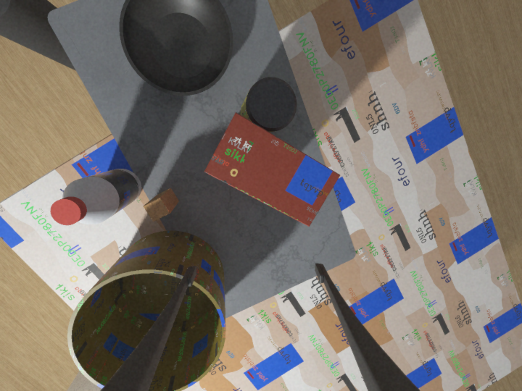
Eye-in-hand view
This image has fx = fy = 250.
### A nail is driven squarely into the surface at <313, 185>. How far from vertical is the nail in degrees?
0

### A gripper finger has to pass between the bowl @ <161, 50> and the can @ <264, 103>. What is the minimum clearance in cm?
4.6

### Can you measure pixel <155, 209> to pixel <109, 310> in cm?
20.3

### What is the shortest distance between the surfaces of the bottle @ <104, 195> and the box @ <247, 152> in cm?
13.2

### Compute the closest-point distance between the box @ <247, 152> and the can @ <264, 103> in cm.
1.0

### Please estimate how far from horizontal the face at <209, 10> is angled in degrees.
46

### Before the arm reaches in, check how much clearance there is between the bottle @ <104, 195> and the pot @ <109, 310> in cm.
6.3

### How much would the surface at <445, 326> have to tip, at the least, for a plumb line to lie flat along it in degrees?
90

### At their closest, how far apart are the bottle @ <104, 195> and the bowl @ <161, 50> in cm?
13.9

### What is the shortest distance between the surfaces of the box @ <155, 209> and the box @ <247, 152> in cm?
9.3

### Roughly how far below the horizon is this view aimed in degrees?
75

